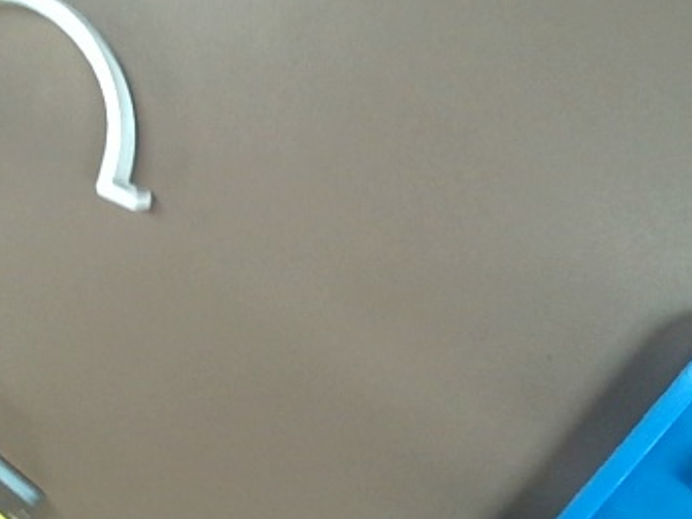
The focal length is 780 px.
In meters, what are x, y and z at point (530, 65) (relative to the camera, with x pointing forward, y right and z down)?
(0.443, 0.098, -0.105)

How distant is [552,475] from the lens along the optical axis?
1.575 ft

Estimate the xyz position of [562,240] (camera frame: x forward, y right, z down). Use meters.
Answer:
(0.457, 0.121, -0.010)

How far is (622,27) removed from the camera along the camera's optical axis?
439mm

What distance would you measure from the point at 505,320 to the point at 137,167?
23.5 centimetres

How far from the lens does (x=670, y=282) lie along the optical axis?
18.08 inches

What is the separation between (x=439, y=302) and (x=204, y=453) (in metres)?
0.176

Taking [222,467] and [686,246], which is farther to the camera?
[222,467]

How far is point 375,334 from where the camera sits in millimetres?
470

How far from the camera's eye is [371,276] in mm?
464

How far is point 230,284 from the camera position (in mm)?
468

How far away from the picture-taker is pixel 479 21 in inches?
17.33

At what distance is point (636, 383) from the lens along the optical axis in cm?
47.0

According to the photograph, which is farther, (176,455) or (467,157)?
(176,455)

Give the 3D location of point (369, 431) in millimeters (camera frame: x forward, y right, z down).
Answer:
(480, 14, 106)

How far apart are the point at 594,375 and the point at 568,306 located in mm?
44

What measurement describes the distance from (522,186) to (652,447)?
161mm

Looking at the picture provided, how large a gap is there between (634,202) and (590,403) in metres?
0.119

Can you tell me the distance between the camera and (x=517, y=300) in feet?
1.521

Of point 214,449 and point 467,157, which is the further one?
point 214,449

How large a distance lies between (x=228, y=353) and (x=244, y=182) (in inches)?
4.14
